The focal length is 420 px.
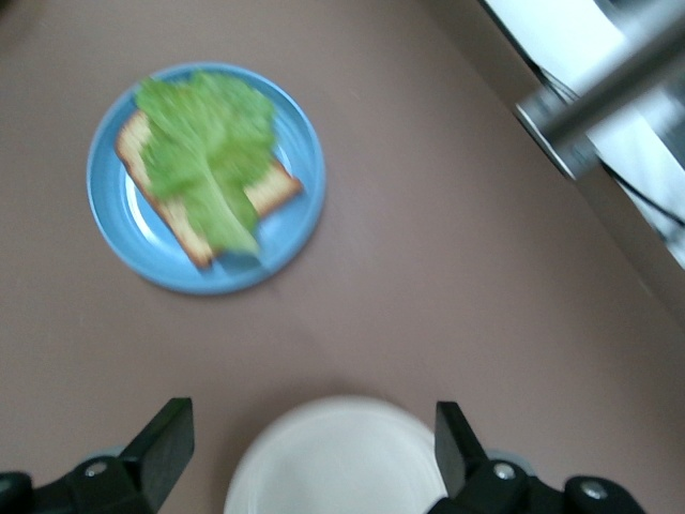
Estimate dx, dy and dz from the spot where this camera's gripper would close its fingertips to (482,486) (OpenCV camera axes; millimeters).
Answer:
(44, -5, -65)

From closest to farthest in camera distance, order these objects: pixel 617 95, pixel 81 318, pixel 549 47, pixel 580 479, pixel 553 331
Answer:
pixel 580 479, pixel 617 95, pixel 81 318, pixel 553 331, pixel 549 47

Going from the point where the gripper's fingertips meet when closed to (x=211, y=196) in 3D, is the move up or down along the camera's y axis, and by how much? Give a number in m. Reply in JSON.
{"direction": "up", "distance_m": 0.107}

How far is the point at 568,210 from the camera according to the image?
38.6 cm

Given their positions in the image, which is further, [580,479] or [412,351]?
[412,351]

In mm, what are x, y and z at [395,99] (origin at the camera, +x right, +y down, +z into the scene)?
(47, -151, 389)

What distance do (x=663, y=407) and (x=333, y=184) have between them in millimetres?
352

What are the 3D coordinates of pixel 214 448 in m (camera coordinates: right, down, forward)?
(-0.104, 0.150, 0.327)

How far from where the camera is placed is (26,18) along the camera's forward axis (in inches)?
14.63

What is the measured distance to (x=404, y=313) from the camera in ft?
1.174

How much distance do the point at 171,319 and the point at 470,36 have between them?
38.5 centimetres

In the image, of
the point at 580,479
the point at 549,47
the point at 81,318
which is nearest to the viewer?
the point at 580,479

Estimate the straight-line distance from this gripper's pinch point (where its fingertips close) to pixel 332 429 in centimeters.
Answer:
18.2

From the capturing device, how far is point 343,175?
373 mm

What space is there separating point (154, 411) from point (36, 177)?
0.222 meters

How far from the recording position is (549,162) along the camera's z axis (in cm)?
39.2

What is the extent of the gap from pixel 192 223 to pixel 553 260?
0.315 meters

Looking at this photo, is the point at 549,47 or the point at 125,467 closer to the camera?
the point at 125,467

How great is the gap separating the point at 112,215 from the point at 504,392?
1.173 feet

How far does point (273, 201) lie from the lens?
34.1 centimetres

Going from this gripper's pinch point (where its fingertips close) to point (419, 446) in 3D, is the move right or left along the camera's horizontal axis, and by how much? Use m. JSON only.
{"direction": "right", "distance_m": 0.070}

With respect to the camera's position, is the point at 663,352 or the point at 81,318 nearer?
the point at 81,318

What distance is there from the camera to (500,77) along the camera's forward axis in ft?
1.320

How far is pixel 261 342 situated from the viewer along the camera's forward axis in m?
0.343

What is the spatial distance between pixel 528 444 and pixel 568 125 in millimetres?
277

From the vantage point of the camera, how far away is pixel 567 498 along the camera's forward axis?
0.095 meters

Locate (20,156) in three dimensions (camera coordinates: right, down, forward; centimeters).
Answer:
(-27.7, -8.7, 35.0)
